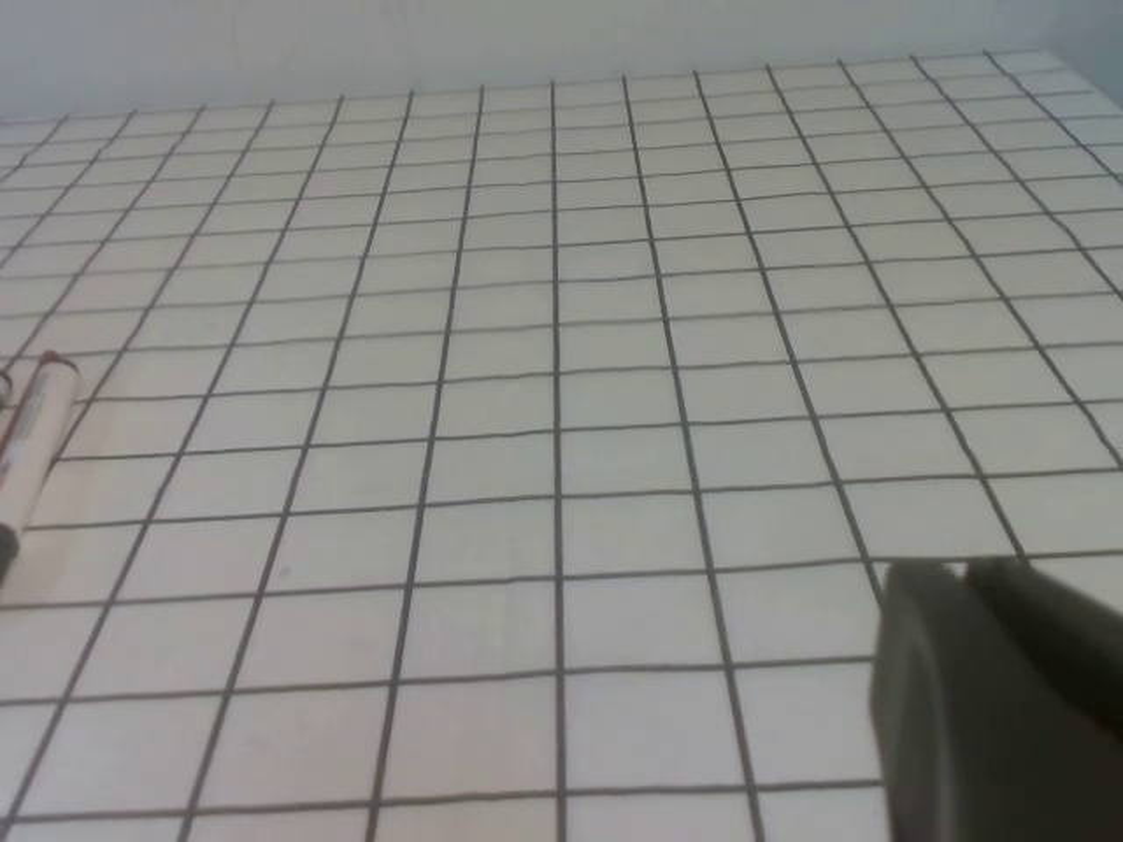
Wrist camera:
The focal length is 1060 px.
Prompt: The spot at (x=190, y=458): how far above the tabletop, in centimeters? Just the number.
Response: 0.0

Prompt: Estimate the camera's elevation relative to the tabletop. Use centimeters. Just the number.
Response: 23.6

